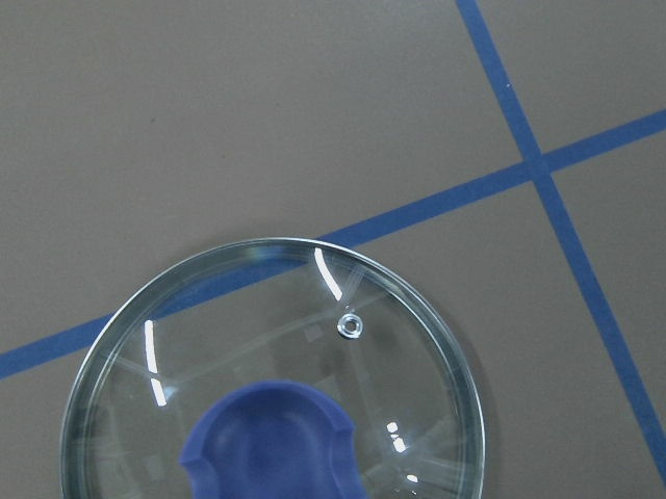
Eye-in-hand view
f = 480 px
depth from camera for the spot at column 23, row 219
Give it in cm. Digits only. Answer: 21
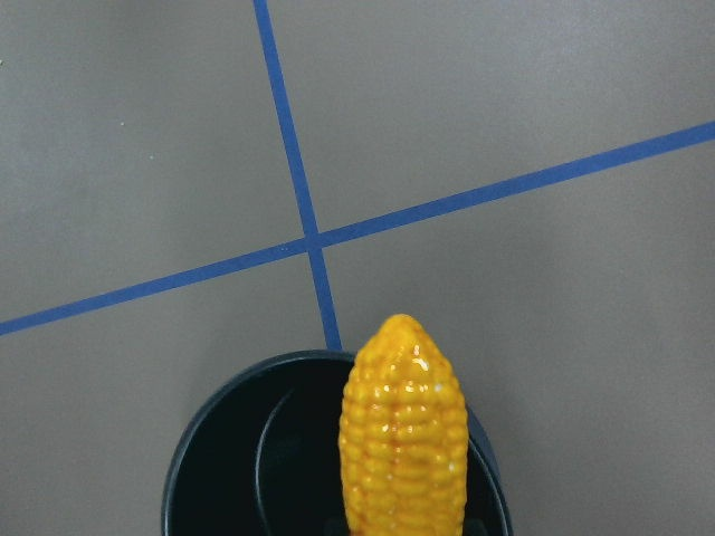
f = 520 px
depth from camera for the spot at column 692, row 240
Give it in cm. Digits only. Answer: 29
